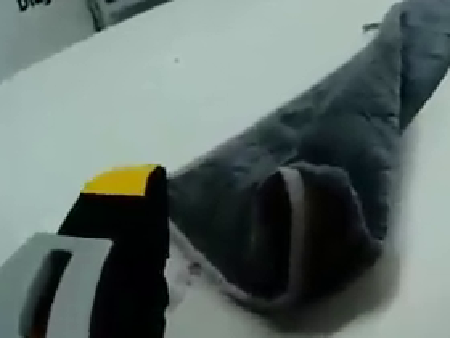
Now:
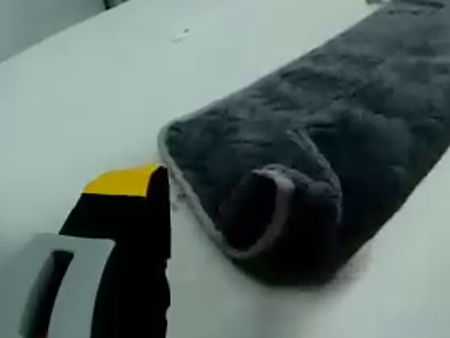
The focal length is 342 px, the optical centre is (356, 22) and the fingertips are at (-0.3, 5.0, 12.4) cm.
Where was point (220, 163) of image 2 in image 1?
[226, 212]
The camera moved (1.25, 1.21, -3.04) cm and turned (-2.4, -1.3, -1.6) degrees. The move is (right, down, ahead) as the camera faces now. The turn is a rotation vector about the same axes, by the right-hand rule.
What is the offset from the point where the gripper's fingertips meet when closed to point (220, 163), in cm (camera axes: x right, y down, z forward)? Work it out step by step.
In image 1: (226, 212)
Lens distortion: too large to triangulate
Estimated depth ≈ 20.4 cm
Right of the camera ≈ -9.2 cm
Down from the camera ≈ 9.5 cm
From the fingertips = (right, down, depth) - fingertips = (-9.2, 9.5, 20.4) - (-0.3, 5.0, 12.4) = (-8.9, 4.5, 8.0) cm
Between the fingers? no
